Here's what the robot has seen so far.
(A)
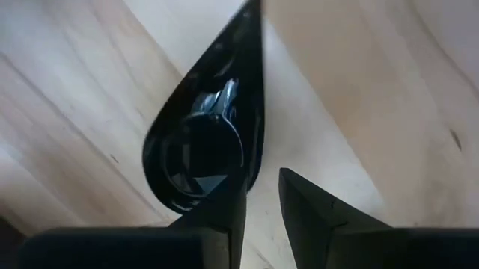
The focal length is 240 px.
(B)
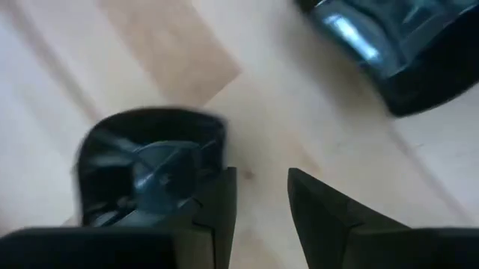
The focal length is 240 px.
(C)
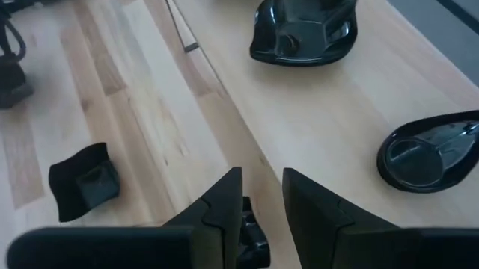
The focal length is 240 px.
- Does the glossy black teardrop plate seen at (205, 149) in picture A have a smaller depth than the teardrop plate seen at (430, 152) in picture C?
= Yes.
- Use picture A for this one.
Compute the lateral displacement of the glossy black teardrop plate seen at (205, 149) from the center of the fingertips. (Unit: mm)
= left: 26
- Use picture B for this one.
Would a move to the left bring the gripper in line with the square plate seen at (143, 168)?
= Yes.
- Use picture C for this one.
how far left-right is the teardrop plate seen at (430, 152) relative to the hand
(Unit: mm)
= right: 123
